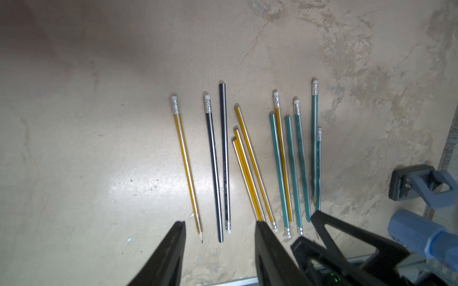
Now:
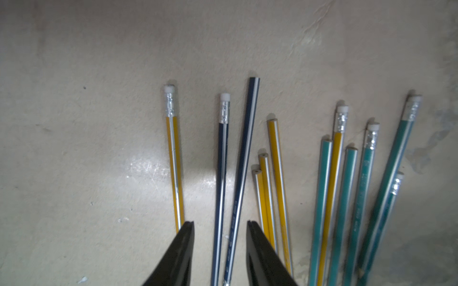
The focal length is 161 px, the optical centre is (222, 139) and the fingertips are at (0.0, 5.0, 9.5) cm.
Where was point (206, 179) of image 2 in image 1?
[203, 151]
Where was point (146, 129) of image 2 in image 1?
[162, 124]
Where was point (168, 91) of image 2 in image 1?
[173, 98]
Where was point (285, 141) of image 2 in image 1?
[247, 118]
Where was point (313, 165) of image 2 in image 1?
[267, 131]
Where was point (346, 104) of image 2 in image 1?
[277, 90]
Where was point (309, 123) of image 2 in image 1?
[259, 105]
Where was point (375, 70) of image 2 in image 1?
[289, 69]
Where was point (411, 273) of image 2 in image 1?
[348, 196]
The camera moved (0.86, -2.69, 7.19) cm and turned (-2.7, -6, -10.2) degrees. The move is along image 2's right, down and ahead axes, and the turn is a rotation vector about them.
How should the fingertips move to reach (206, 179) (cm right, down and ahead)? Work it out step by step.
In image 1: (203, 151)
Lens distortion: small
Without the rotation = (203, 151) rotated by (2.7, 6, 10.2) degrees = (219, 141)
Shift in y = 141 - 179 = -38 px
Pixels from centre = 141 - 139 = 2 px
Depth = (focal length * move down - pixels from centre * move ahead) / shift = (161 * (-2.69) - 2 * 7.19) / (-38) = (-433.09 - 14.38) / (-38) = -447.47 / (-38) = 11.8 cm
Right of the camera: about -1.2 cm
Down from the camera: about 2.7 cm
From the fingertips = (right, down, depth) - fingertips = (-1.2, 2.7, 11.8) - (0.0, 5.0, 9.5) = (-1.2, -2.3, 2.3) cm
Between the fingers? no
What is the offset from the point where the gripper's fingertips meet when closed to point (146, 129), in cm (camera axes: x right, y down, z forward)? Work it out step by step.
In image 1: (162, 124)
Lens distortion: small
Without the rotation = (162, 124) rotated by (2.7, 6, 10.2) degrees = (184, 108)
Shift in x = 184 - 146 = 38 px
Pixels from centre = 184 - 222 = -38 px
Depth = (focal length * move right - pixels from centre * move ahead) / shift = (161 * 0.86 - (-38) * 7.19) / 38 = (138.46 - (-273.22)) / 38 = 411.68 / 38 = 10.8 cm
Right of the camera = (x - centre x) * depth / focal length = (146 - 222) * 10.8 / 161 = -5.1 cm
Down from the camera = (y - centre y) * depth / focal length = (129 - 139) * 10.8 / 161 = -0.7 cm
From the fingertips = (right, down, depth) - fingertips = (-5.1, -0.7, 10.8) - (0.0, 5.0, 9.5) = (-5.1, -5.7, 1.3) cm
Between the fingers? no
